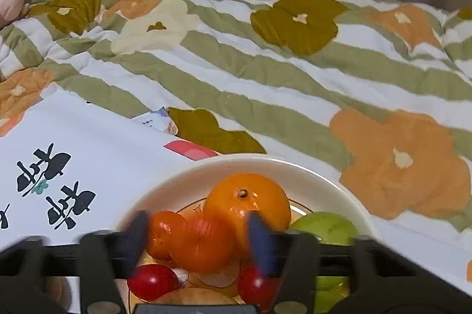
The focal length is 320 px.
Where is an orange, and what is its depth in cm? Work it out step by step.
Pixel: (239, 195)
Endpoints: (231, 223), (277, 184)
Size in pixels = √((277 - 231)² + (223 - 184)²) = 60 px
Physical size ≈ 4.1 cm
Depth = focal length × physical size / size in pixels = 320 × 4.1 / 60 = 21.9 cm
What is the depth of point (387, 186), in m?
0.432
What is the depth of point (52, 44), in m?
0.930
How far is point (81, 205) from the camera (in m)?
0.286
